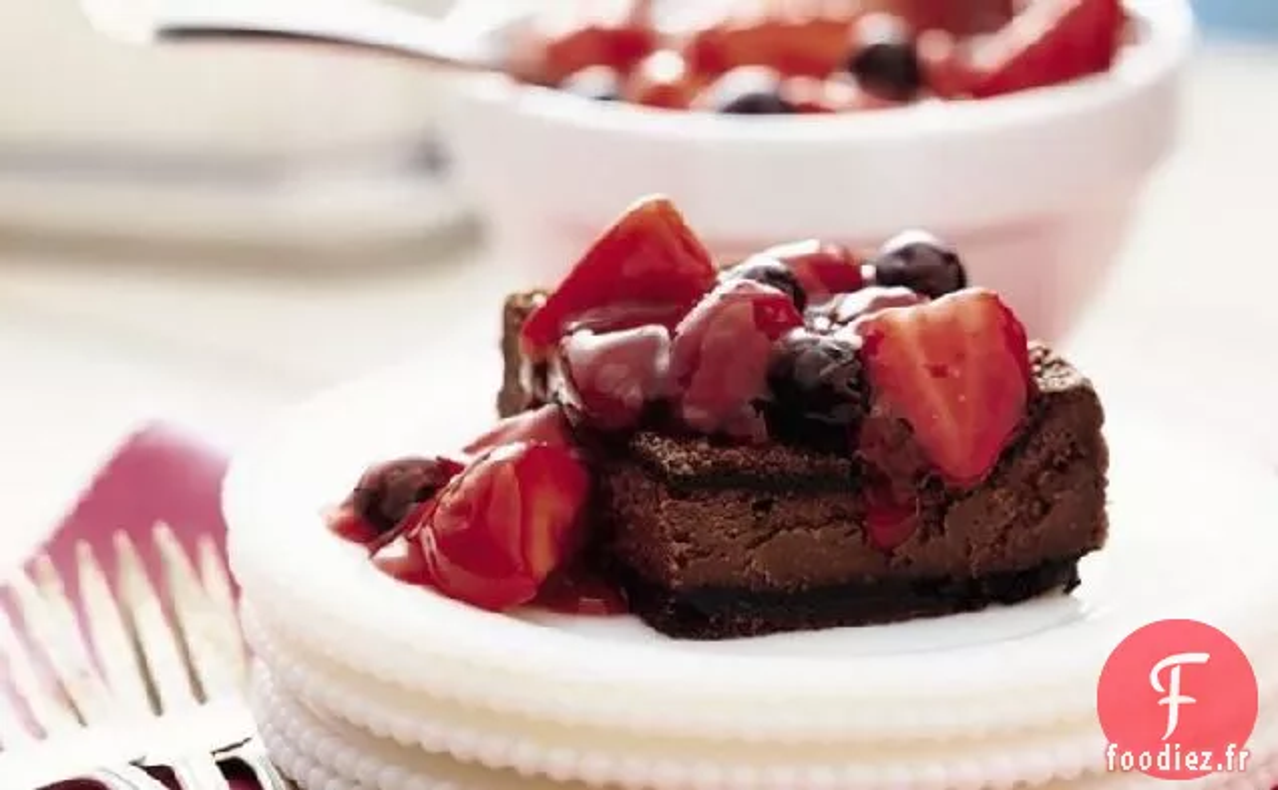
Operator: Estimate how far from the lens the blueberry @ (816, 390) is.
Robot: 43.4 cm.
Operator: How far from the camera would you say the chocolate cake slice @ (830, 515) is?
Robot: 44.1 cm.
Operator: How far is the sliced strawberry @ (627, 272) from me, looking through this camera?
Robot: 46.0 cm.
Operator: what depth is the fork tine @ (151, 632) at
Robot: 49.5 cm.
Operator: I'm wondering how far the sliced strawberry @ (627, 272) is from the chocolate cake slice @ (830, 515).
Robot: 4.7 cm.
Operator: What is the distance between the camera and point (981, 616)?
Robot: 44.2 cm.
